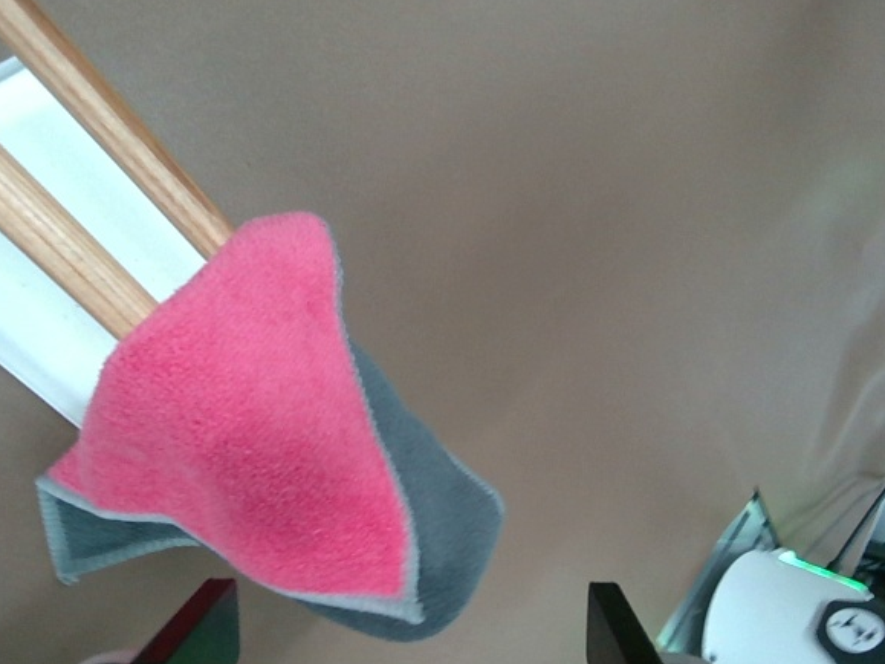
| the cloth at x=249, y=456 L/R of the gripper | left |
| Own-frame vertical gripper shift toward the cloth at x=249, y=456 | up |
